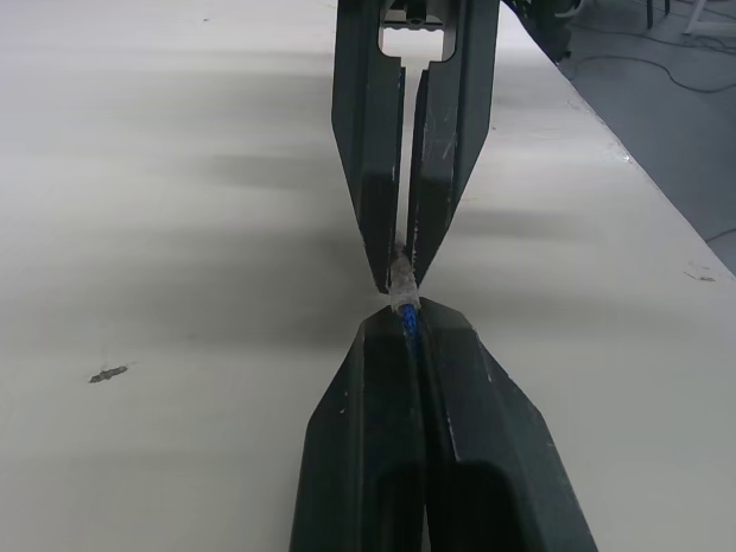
**Give the depth of the point at column 511, row 319 relative to the camera. (Unit: millimeters)**
115

**Report the depth value at the point at column 291, row 232. (Unit: millimeters)**
138

**What's the depth to the point at column 327, row 426 in millimeters?**
65

**Estimate how far from the lens the point at column 551, row 204 is. (Unit: millimeters)**
157

**In three-dimensional space, how far apart are the point at column 551, row 204 and the point at column 511, row 319 in millimeters?**
60

**please estimate depth for the point at column 177, row 389
(Unit: millimeters)**
101

